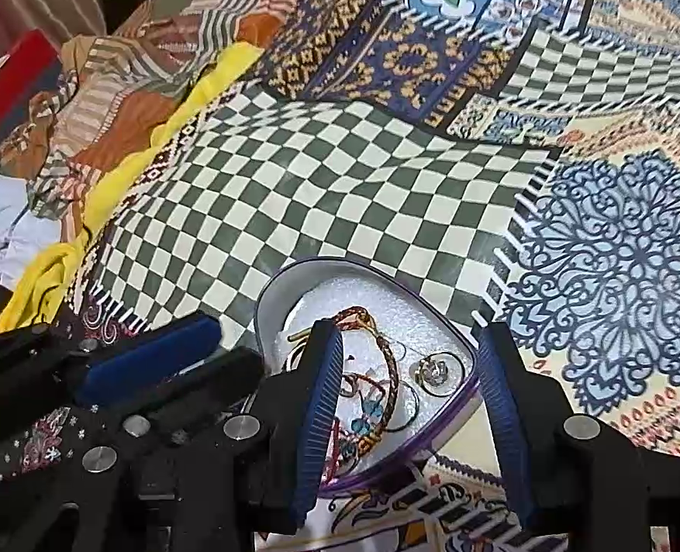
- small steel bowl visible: nope
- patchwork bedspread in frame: yep
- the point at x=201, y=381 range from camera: 0.139 m
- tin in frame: yep
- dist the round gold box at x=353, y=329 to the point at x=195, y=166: round gold box not found
